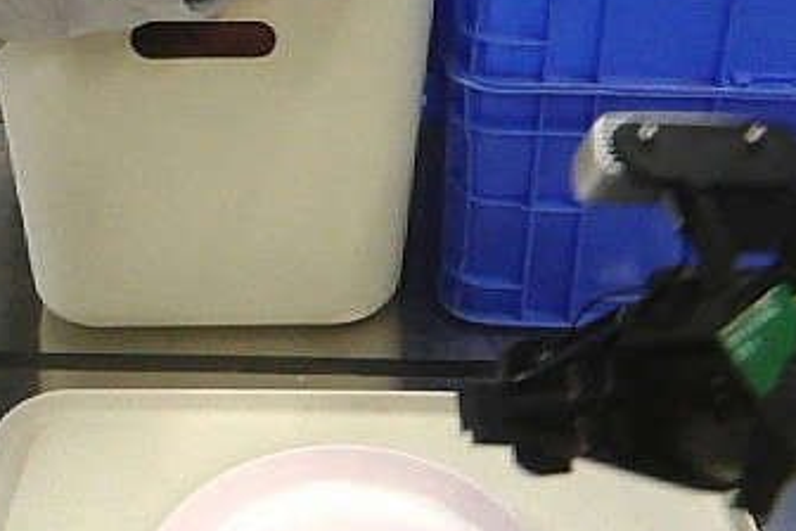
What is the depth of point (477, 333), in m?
0.704
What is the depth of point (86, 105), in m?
0.628
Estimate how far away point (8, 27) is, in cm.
53.8
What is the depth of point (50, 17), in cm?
54.8
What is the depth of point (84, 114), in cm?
63.1
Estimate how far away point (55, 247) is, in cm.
67.8
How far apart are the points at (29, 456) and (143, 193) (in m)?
0.152
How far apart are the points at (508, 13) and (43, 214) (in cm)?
28.7
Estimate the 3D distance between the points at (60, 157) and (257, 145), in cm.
10.9
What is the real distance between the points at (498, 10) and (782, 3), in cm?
15.0
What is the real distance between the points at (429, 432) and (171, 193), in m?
0.193
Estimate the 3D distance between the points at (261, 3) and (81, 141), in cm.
12.8
